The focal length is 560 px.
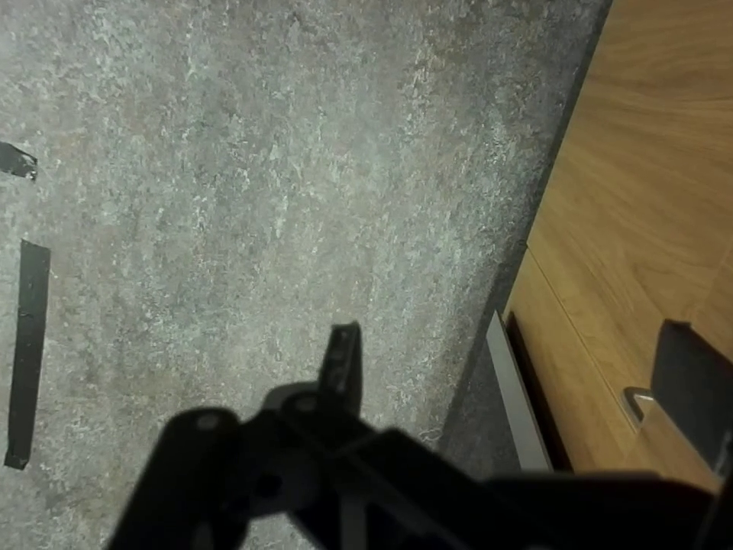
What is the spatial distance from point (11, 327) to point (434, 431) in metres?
0.826

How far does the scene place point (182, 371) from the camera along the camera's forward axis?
1.094 meters

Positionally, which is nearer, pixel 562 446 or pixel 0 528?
pixel 562 446

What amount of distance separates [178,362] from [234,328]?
13.8 centimetres

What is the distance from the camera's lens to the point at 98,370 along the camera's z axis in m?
1.109

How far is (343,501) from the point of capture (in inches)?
3.83

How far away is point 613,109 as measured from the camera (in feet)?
1.964

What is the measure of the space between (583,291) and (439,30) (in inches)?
18.66

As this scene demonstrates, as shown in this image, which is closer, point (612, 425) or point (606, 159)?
point (612, 425)

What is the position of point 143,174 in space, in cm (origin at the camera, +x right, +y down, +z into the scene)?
(-37.0, -16.7, 95.5)

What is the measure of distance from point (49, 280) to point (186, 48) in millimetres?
495

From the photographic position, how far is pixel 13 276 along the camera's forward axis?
3.442 ft

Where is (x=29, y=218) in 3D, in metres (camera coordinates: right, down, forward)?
(-0.579, -0.098, 1.002)

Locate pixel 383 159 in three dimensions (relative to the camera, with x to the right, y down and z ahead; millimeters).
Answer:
(29, -187, 906)

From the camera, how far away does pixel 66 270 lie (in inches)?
40.72

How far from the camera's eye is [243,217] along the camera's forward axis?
0.966m

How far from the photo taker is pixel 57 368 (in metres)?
1.116

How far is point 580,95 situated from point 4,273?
1.014m

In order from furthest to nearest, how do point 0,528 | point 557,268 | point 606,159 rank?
point 0,528
point 557,268
point 606,159

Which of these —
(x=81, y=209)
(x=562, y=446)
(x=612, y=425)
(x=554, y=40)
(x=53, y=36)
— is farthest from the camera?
(x=81, y=209)

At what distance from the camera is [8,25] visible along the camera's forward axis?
88.3 cm

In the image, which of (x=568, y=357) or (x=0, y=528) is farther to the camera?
(x=0, y=528)

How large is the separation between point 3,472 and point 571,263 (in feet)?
4.085
